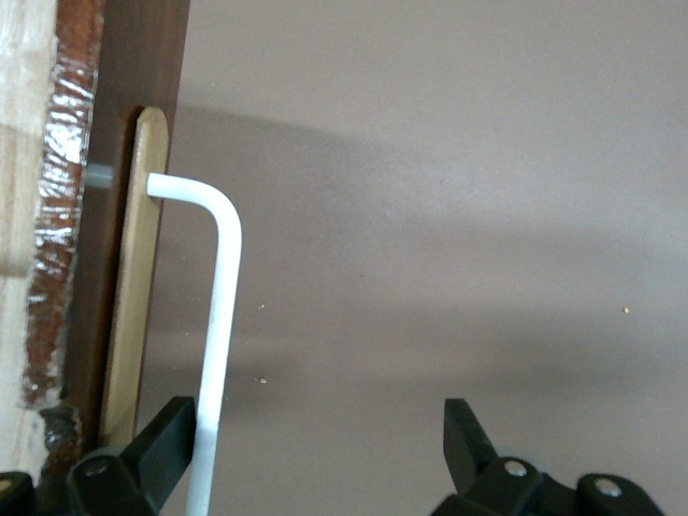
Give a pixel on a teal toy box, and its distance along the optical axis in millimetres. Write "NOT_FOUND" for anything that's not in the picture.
NOT_FOUND
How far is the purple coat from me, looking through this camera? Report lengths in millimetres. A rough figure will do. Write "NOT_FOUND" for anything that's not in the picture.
NOT_FOUND
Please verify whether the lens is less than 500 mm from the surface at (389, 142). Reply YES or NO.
YES
